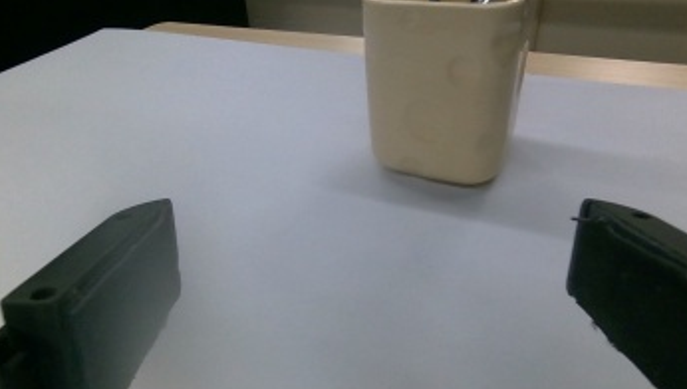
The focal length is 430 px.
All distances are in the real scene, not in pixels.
Between the spot at (233, 22) and the spot at (521, 306), the distance is 142.9 centimeters.
The actual distance between the spot at (215, 90) and the spot at (628, 302) is close to 39.6 centimeters.
Out of the spot at (233, 22) and the spot at (34, 36), the one further from the camera is the spot at (233, 22).
The vector from the spot at (646, 82) to the spot at (62, 167) has a length of 49.9 centimeters.
